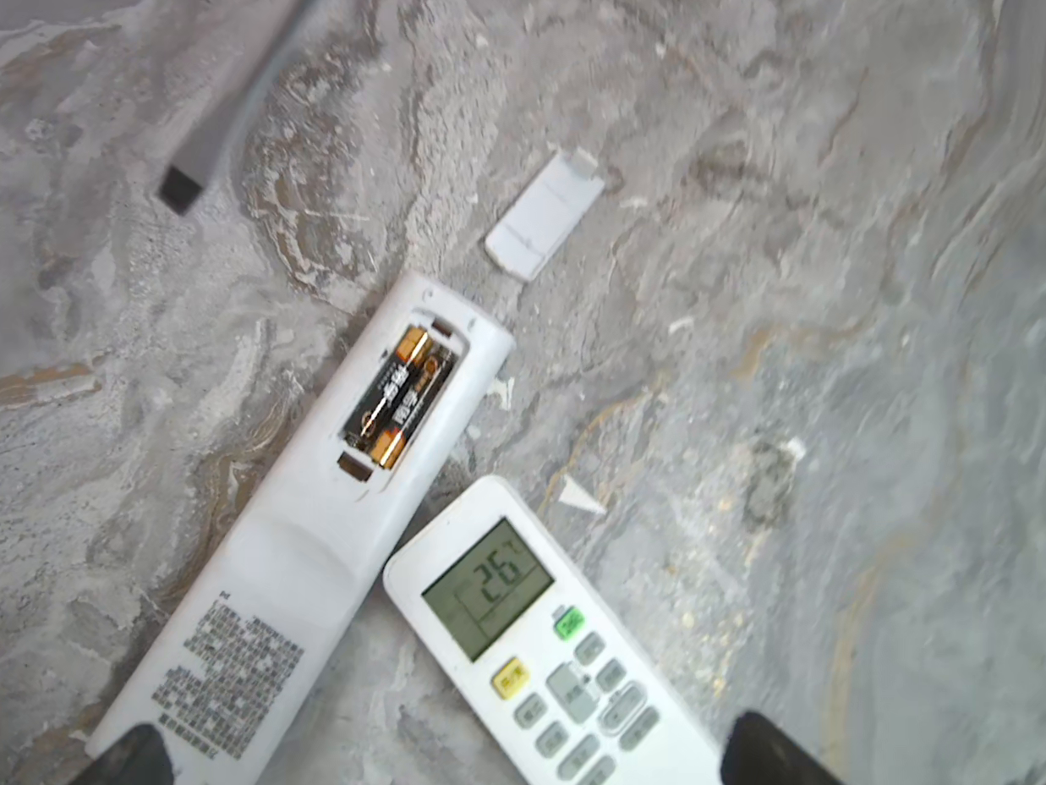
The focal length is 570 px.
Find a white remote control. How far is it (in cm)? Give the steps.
Position in the image: (299, 533)
Opposite edges: (245, 508), (368, 591)
Size in the image = sqrt((368 - 245)**2 + (591 - 508)**2) = 148 px
Actual size ~ 4.8 cm
Distance = focal length * actual size / size in the image = 570 * 4.8 / 148 = 18.5 cm
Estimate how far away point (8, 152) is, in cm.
22.4
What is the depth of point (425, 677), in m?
0.20
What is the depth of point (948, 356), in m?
0.25
